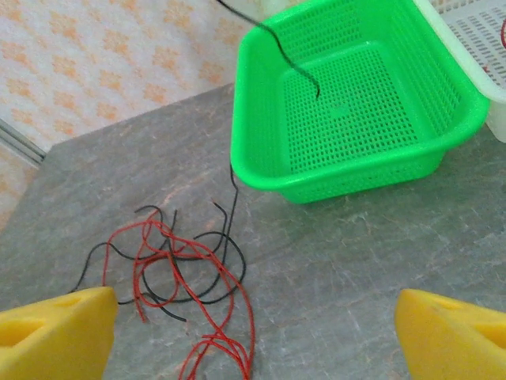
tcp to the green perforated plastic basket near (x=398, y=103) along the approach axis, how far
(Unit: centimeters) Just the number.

37.5

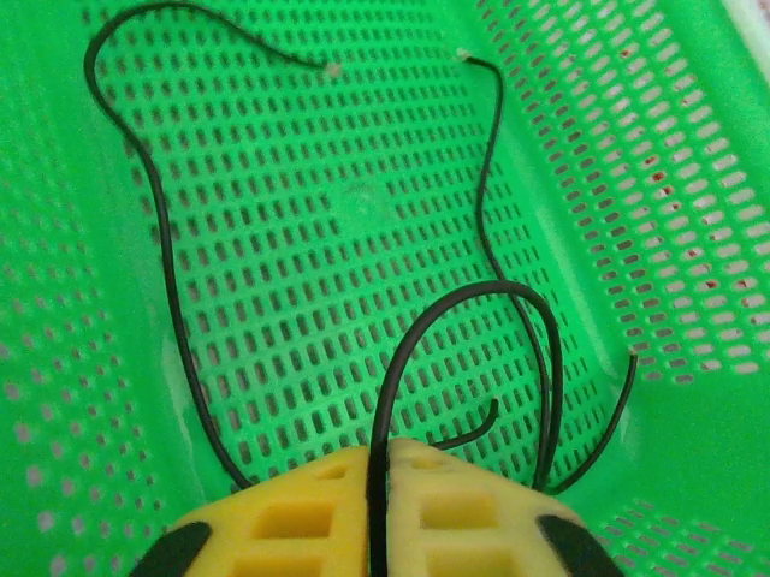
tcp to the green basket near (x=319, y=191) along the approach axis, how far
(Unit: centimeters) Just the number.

12.4

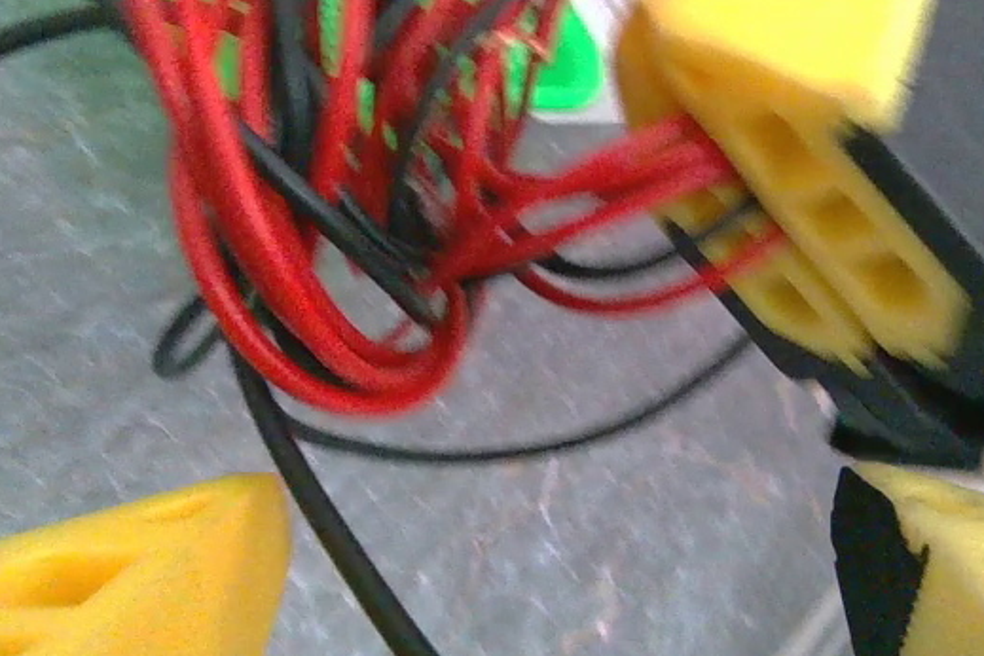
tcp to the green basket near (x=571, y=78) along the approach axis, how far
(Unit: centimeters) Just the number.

39.2

